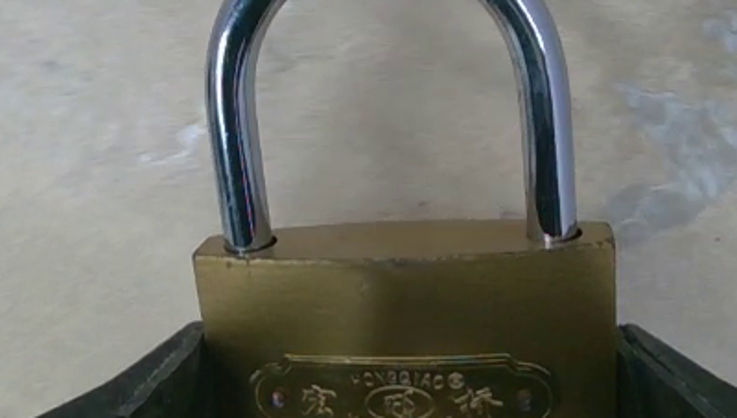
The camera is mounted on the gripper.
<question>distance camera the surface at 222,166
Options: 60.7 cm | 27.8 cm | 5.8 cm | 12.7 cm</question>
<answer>12.7 cm</answer>
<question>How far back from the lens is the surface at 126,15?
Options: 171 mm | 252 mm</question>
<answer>171 mm</answer>
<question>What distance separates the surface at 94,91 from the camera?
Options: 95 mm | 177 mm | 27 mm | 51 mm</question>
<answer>177 mm</answer>
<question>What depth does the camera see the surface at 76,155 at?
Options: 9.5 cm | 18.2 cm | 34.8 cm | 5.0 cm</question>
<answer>18.2 cm</answer>
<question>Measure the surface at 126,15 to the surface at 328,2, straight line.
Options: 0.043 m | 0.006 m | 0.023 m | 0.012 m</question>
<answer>0.043 m</answer>
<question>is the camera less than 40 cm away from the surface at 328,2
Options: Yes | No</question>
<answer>Yes</answer>
